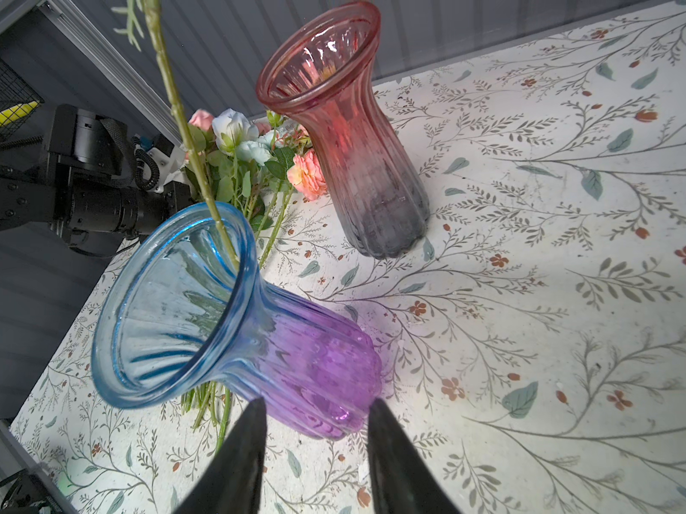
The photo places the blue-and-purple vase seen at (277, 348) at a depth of 16.9 centimeters.
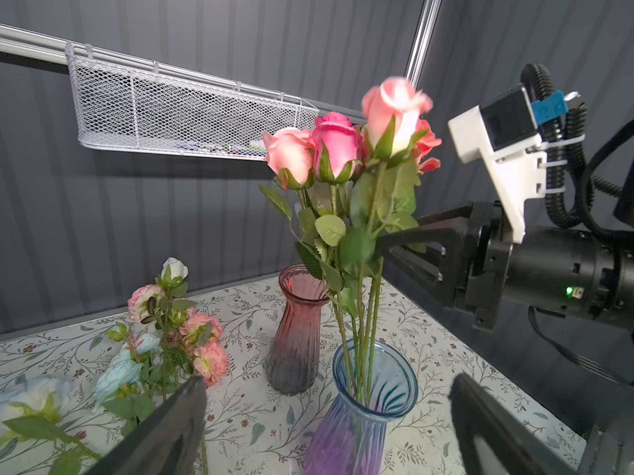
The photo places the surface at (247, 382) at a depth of 51.1 centimeters.
